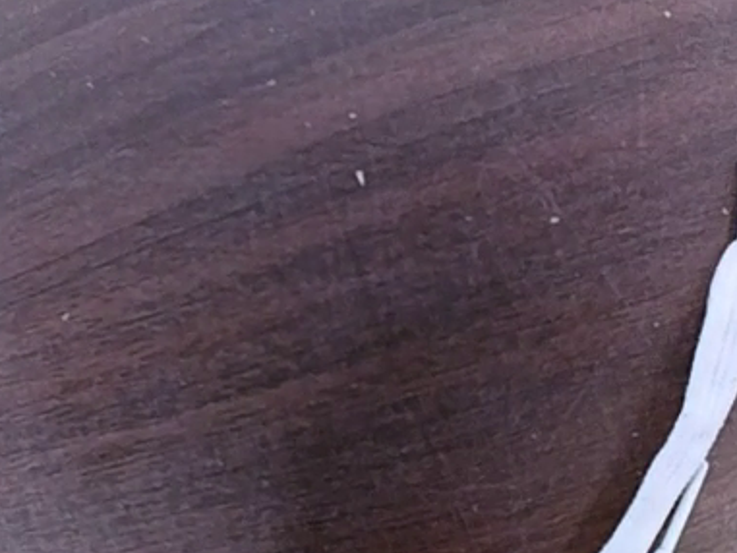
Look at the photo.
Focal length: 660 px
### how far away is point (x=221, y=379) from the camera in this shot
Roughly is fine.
About 5 inches

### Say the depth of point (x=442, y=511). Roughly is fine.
About 4 inches

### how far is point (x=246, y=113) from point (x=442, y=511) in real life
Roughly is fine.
About 3 inches

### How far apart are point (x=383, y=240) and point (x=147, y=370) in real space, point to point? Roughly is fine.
About 2 inches

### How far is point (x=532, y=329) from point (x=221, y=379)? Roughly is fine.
About 2 inches

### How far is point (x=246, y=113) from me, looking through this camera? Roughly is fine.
About 5 inches

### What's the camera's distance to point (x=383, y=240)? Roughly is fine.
About 5 inches

